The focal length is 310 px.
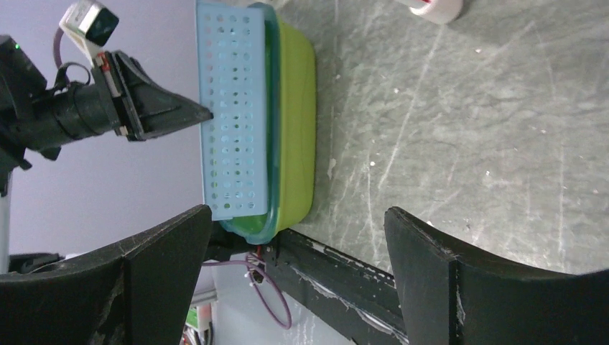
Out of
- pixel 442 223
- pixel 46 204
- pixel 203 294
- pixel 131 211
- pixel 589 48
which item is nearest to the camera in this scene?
pixel 589 48

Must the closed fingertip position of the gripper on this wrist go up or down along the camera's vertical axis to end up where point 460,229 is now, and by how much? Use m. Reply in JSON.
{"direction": "down", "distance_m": 0.040}

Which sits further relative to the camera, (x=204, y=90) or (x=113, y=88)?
(x=204, y=90)

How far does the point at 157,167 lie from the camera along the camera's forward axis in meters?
0.811

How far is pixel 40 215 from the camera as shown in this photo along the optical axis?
2.226ft

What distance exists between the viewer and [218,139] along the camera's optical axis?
401 millimetres

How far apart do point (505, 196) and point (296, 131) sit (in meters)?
0.274

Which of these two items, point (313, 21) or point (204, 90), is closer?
point (204, 90)

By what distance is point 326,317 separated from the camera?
48.4 cm

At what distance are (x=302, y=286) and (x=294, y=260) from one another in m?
0.048

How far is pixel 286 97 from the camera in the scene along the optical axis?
1.411ft

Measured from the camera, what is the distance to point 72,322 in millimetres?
62

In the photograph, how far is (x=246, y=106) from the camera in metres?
0.409

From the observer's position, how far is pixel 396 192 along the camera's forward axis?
374mm

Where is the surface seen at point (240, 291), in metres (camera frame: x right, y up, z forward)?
(-0.170, -0.295, 0.763)

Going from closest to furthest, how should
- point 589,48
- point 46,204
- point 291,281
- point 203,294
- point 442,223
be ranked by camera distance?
1. point 589,48
2. point 442,223
3. point 291,281
4. point 46,204
5. point 203,294

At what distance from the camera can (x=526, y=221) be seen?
0.264 meters

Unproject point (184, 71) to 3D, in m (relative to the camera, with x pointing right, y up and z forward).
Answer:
(-0.336, 0.265, 0.827)

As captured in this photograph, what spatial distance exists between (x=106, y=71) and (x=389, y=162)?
0.336 metres

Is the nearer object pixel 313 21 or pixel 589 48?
pixel 589 48

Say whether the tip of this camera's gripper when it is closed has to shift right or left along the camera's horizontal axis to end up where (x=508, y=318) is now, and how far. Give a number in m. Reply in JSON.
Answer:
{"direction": "right", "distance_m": 0.042}

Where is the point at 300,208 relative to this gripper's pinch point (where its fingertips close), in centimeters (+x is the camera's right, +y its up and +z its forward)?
(-0.9, -4.0, 33.6)

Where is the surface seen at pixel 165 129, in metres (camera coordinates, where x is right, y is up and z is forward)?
(-0.172, 0.050, 0.369)

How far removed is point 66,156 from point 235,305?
0.529 meters

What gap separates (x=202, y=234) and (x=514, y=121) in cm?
27.1

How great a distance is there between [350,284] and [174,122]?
31.7 cm

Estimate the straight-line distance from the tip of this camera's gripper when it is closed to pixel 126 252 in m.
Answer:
0.078
